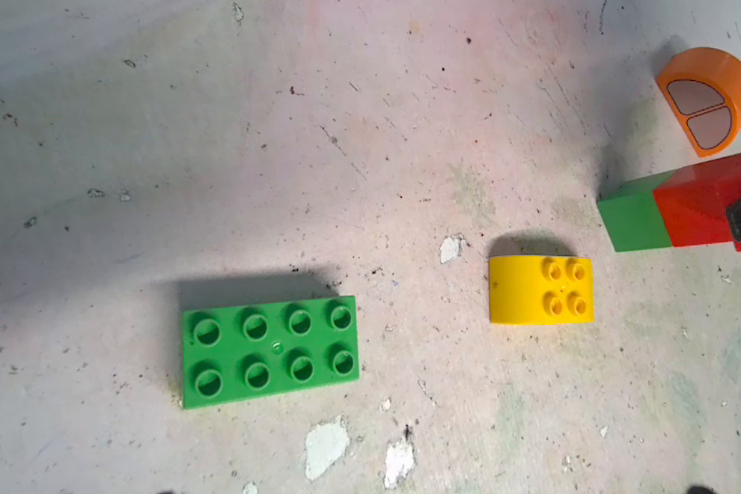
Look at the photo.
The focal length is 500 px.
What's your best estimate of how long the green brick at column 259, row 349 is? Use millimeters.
Roughly 61 mm

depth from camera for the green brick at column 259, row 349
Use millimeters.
Roughly 183 mm

